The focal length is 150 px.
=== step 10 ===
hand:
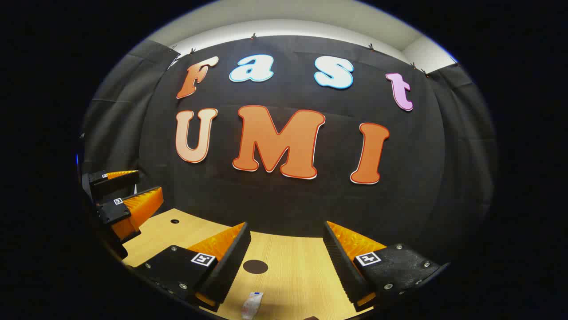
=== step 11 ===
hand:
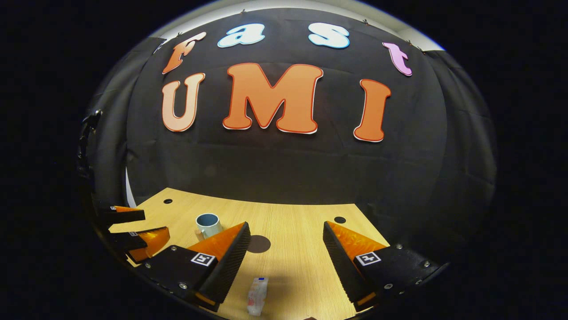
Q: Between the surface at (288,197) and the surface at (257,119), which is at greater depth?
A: surface at (288,197)
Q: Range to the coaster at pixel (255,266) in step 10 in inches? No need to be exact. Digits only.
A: 16
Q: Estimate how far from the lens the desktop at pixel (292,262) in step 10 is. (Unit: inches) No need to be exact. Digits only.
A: 18
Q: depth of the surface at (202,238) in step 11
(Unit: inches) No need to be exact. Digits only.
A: 12
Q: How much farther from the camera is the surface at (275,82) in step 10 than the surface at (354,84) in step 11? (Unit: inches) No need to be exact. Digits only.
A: 5
